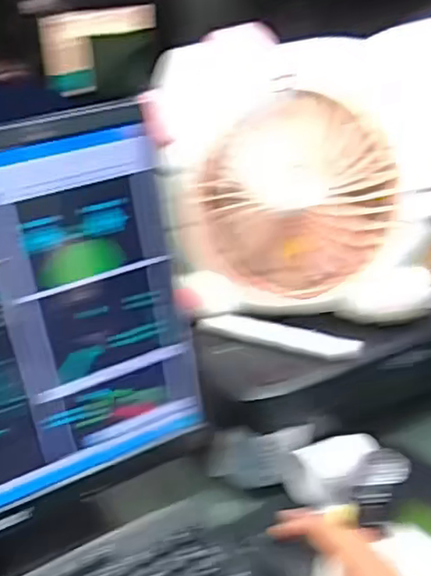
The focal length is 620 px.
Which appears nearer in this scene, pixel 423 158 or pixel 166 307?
pixel 166 307

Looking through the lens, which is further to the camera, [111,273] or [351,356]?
[351,356]

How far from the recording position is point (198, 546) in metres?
0.492

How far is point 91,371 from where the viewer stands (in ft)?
1.647

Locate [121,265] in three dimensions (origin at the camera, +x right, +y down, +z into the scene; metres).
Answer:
(-0.078, -0.015, 0.509)

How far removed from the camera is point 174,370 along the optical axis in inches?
21.55

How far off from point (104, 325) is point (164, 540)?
0.185 metres

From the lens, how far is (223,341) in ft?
2.086

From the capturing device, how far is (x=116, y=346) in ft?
1.694

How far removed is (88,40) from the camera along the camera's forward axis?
2697 millimetres

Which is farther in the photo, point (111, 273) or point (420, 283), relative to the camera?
point (420, 283)

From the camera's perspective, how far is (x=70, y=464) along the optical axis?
49.5 cm

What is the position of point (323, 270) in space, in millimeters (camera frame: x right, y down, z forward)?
(105, -12, 658)

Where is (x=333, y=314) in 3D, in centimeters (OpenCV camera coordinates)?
(11.9, 3.1, 66.4)

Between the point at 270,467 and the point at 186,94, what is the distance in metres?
0.359

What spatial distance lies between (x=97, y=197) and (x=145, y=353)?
0.132m

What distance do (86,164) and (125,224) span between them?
5.1 centimetres

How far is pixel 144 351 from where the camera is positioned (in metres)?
0.531

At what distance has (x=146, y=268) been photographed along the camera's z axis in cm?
52.4

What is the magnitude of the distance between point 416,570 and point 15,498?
1.131 ft

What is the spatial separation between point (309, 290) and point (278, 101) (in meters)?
0.175
